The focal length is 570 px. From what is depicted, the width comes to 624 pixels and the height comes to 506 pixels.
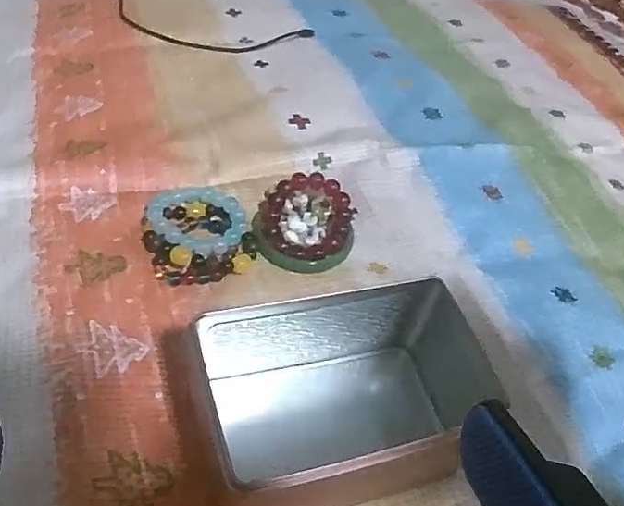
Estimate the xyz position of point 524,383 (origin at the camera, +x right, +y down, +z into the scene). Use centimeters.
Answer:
(14.0, 8.4, 34.7)

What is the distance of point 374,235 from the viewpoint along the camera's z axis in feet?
1.380

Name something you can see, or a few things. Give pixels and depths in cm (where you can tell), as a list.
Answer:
- open metal tin [328, 401]: 31.4 cm
- striped cloth [526, 214]: 47.4 cm
- black cable [234, 50]
- green ring [304, 264]

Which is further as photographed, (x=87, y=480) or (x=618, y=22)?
(x=618, y=22)

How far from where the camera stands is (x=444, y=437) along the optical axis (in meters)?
0.246

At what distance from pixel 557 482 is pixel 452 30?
0.745 m

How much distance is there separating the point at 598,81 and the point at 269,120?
0.524m

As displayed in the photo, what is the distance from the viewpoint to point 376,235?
421 mm

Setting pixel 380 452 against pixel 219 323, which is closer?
pixel 380 452

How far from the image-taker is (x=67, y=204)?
38.2 cm

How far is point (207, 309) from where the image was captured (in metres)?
0.349

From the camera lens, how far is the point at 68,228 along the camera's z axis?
367 mm

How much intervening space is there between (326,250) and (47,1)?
0.490m

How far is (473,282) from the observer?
1.329ft

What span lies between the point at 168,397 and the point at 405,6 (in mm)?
663

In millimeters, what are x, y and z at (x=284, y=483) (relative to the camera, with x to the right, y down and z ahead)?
(-9, 93, 218)

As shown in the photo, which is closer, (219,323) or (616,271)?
(219,323)

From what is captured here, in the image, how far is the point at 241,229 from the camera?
0.394m
